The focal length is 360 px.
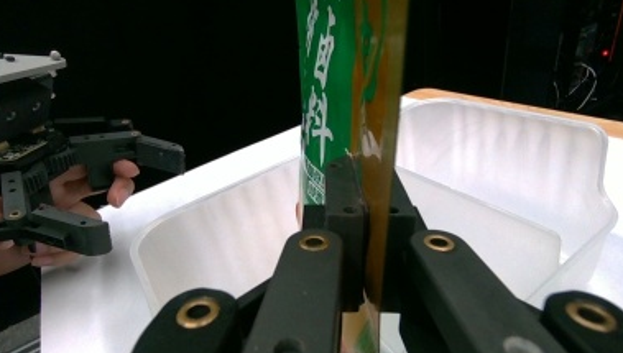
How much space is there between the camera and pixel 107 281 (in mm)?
306

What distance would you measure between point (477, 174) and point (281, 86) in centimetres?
101.1

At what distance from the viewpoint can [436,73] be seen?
1405 millimetres

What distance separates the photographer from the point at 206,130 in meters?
1.138

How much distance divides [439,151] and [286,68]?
990 millimetres

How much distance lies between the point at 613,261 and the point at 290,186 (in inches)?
8.26

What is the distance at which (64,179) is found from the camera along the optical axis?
28.9cm

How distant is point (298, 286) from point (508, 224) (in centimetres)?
16.4

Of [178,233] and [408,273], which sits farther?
[178,233]

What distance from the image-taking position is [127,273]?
12.21 inches

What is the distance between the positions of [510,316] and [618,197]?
297mm

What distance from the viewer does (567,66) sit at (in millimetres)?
1490

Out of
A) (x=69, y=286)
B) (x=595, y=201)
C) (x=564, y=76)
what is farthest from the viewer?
(x=564, y=76)

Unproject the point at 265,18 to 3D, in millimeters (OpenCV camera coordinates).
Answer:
(-140, -484, 1095)

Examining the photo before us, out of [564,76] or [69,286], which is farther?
[564,76]

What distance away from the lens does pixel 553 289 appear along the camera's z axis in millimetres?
160

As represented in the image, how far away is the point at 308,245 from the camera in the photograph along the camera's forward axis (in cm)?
7.6

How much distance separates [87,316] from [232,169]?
0.723 ft

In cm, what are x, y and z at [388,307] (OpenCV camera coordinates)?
(1.8, 3.1, 8.3)

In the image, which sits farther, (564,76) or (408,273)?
(564,76)

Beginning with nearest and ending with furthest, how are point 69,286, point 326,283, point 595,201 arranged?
1. point 326,283
2. point 595,201
3. point 69,286

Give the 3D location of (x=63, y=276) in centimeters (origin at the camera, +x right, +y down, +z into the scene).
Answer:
(-22.1, 9.0, 32.5)

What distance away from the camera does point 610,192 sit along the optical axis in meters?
0.271
